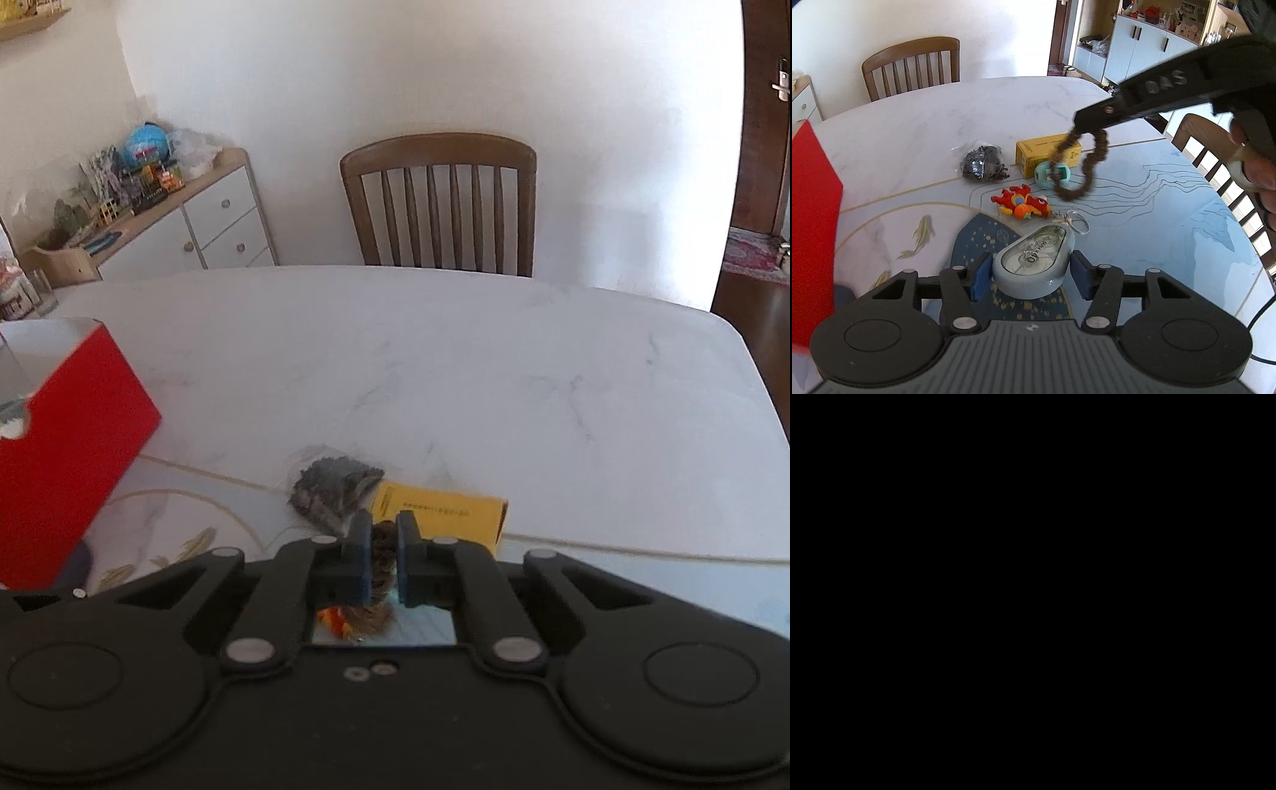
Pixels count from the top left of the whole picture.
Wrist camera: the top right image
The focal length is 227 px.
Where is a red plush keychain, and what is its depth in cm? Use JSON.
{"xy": [1022, 203], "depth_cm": 21.3}
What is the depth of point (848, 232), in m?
0.182
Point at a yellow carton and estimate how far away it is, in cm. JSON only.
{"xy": [1034, 152], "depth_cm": 23.5}
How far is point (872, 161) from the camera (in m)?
0.252
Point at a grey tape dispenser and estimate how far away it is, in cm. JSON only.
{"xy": [1034, 261], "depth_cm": 14.0}
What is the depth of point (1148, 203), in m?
0.247
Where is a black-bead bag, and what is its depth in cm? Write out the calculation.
Pixel: (982, 164)
Endpoints: (961, 173), (1002, 159)
Apparent size = √((1002 − 961)² + (173 − 159)²) = 43 px
True size ≈ 4.7 cm
Distance = focal length × true size ÷ apparent size = 227 × 4.7 ÷ 43 = 24.8 cm
